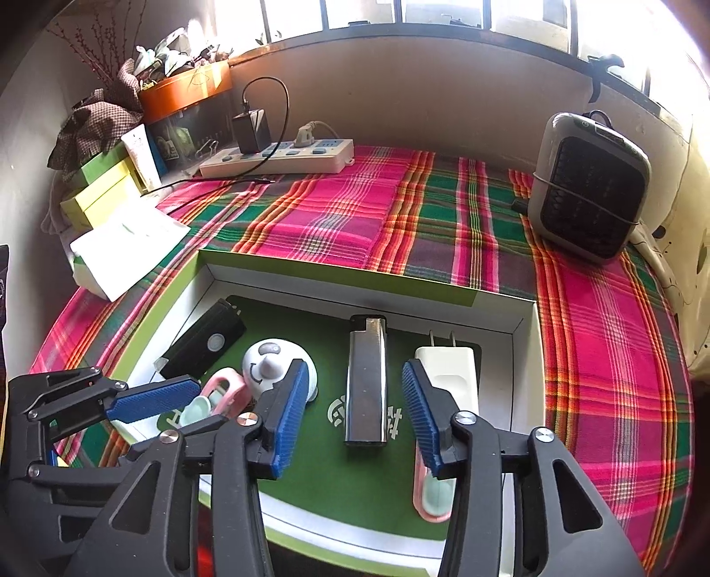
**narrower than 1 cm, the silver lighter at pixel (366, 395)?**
Nope

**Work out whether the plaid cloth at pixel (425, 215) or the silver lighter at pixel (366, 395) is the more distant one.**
The plaid cloth

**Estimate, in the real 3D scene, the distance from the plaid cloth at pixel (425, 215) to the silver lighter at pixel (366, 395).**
187 mm

